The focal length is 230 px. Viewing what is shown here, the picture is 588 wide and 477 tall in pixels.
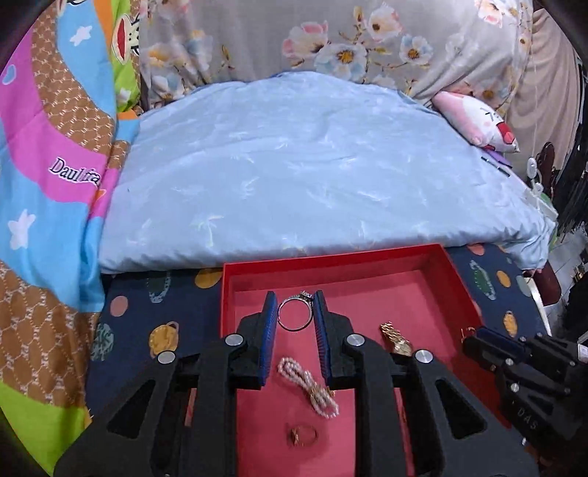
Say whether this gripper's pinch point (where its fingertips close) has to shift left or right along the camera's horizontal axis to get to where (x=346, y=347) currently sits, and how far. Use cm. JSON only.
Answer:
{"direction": "right", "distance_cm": 1.9}

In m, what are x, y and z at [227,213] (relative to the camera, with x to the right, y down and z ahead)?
(-0.079, -0.029, 0.258)

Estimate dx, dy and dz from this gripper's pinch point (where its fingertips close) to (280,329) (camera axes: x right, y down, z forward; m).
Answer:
(-0.013, 0.053, 0.076)

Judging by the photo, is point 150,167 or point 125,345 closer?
point 125,345

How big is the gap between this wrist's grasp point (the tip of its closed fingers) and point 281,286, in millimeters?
100

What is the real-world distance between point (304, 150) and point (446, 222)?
0.871ft

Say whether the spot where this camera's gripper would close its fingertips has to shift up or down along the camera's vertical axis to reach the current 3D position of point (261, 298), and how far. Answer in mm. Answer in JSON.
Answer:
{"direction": "down", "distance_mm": 27}

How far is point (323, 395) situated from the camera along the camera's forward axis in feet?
0.505

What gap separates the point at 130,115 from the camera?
435 millimetres

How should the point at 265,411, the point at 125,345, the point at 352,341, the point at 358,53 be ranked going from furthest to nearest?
the point at 358,53
the point at 125,345
the point at 265,411
the point at 352,341

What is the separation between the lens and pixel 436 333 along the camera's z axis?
200 mm

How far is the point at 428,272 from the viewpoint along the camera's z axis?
0.806ft

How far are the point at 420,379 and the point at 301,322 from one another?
170 mm

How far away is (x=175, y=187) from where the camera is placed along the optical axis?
286mm

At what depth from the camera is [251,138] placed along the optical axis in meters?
0.404

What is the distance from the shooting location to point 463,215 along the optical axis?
0.297 metres

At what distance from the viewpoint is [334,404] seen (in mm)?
148

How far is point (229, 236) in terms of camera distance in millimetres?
236

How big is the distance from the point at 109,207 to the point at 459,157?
79.9cm

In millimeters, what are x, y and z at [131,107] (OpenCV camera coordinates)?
(-525, -422, 493)

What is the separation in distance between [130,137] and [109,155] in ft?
0.418

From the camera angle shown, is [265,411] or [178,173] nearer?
[265,411]

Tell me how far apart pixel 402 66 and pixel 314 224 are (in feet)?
3.143

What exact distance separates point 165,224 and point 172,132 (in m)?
0.325

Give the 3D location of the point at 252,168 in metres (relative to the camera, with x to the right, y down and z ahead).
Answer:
(-0.062, -0.105, 0.326)

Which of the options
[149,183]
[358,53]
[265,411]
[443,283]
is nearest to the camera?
[265,411]

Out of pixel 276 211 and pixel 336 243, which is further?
pixel 276 211
